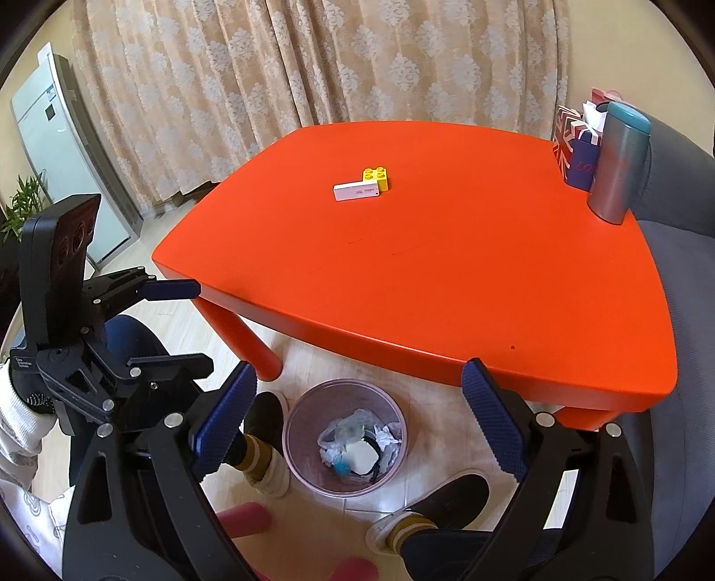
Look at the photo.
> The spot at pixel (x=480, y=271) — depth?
23 cm
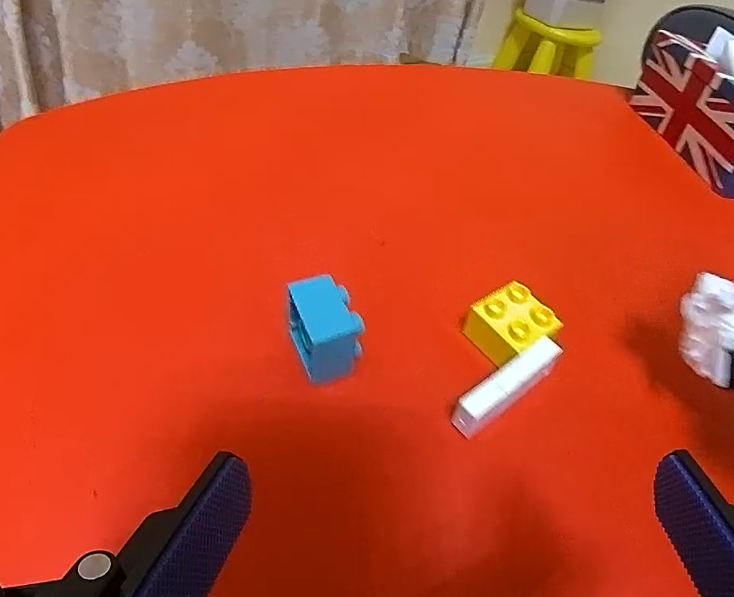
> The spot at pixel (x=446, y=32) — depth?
123 cm
